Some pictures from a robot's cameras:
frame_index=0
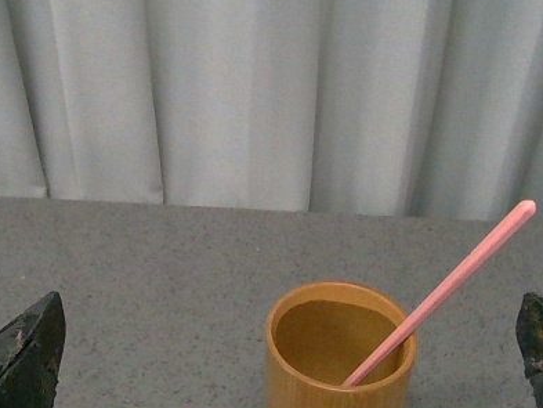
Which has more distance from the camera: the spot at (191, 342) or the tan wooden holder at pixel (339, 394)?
spot at (191, 342)
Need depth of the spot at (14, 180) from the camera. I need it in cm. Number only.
63.3
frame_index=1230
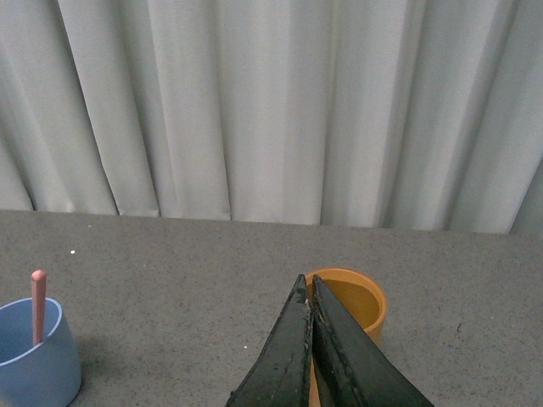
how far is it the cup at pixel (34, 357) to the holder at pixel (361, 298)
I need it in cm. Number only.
30.1
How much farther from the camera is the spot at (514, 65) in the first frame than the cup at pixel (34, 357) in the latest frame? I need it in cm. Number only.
28.1
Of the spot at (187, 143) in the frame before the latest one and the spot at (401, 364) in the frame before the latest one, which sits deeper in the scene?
spot at (187, 143) in the frame before the latest one
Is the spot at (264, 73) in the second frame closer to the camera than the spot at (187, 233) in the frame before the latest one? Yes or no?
Yes
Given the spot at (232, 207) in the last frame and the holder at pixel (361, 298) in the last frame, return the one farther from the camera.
spot at (232, 207) in the last frame
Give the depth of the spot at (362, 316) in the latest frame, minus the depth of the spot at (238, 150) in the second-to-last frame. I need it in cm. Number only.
-28.0
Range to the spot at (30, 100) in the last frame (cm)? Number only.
55.5
